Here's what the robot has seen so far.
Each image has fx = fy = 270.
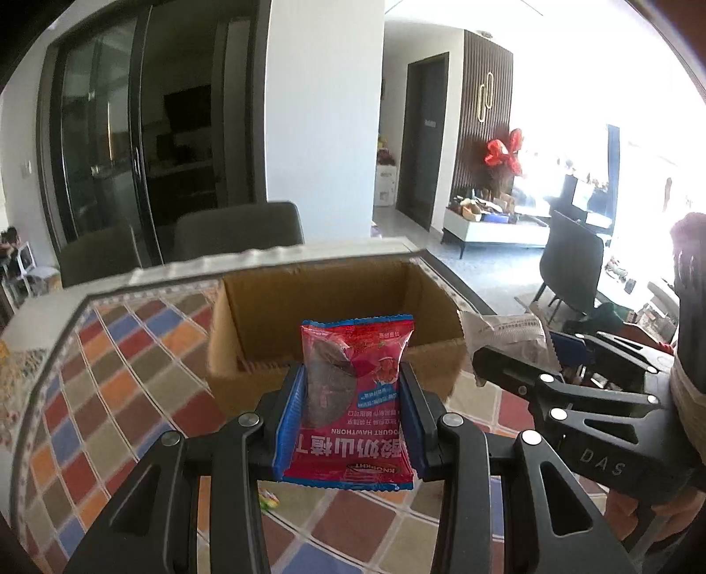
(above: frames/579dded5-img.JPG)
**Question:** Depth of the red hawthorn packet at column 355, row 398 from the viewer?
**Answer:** About 11.1 cm from the camera.

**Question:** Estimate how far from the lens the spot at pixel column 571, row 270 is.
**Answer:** Looks like 101.7 cm.

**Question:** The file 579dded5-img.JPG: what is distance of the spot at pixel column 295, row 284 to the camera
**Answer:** It's 30.8 cm away.

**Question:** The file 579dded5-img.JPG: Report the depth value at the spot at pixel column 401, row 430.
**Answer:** About 10.1 cm from the camera.

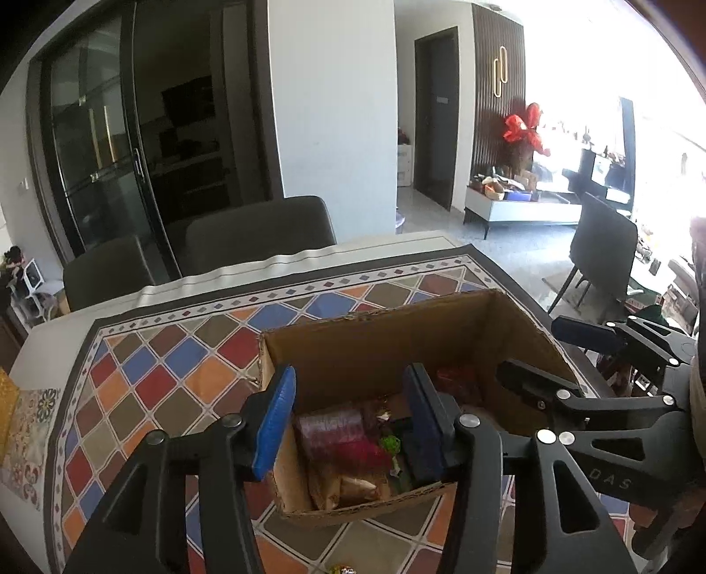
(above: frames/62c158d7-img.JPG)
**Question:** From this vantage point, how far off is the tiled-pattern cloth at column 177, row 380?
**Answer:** Roughly 34.4 cm from the viewpoint.

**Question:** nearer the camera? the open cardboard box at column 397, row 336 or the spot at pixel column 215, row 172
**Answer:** The open cardboard box at column 397, row 336 is closer to the camera.

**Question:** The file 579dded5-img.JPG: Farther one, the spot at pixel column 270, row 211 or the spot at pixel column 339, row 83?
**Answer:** I think the spot at pixel column 339, row 83.

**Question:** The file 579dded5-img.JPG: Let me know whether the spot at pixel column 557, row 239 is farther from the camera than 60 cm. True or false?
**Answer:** true

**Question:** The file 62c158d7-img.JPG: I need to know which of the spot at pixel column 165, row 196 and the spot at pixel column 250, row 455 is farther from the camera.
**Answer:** The spot at pixel column 165, row 196, by depth.

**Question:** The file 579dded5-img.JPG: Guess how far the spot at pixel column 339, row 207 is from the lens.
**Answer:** I'd estimate 145.6 cm.

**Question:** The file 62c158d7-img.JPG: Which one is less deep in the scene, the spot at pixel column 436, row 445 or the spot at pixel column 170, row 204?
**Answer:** the spot at pixel column 436, row 445

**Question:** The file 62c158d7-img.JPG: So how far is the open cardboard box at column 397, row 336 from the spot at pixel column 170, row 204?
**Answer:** Around 343.3 cm, point to point.

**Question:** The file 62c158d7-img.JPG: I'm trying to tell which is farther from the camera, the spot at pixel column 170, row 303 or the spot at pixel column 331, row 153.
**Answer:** I think the spot at pixel column 331, row 153.

